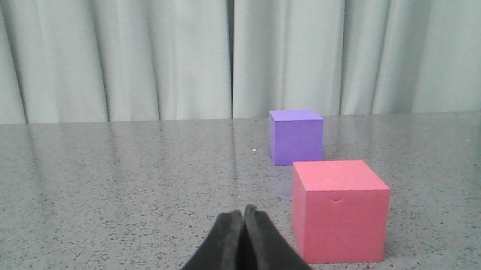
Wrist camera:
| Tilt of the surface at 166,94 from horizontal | 86° |
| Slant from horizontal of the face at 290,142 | 90° |
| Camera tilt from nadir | 74° |
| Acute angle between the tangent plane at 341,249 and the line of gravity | 1° |
